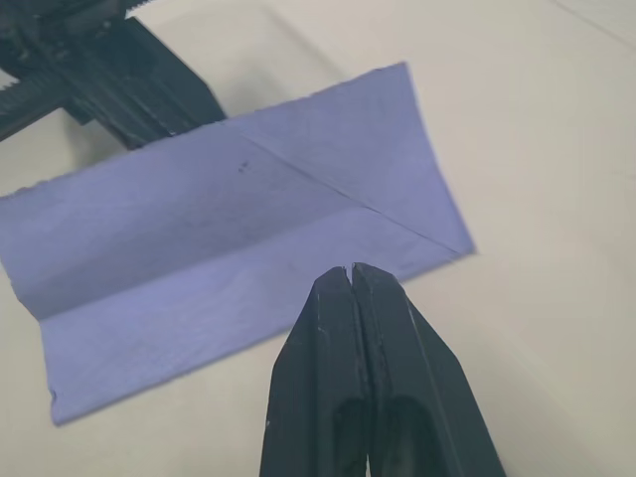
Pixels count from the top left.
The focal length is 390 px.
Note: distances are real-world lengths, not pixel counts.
For the log: distance between pixel (81, 254) and pixel (153, 233)? A rough figure will do. Answer: Best guess: 20 mm.
How far does pixel (385, 354) sit from pixel (197, 310)? A rough figure will do. Answer: Straight line: 76 mm.
Pixel (197, 310) or pixel (408, 335): which one is nearer the camera? Answer: Pixel (408, 335).
Is pixel (198, 125) at less than 300 mm from the camera? Answer: yes
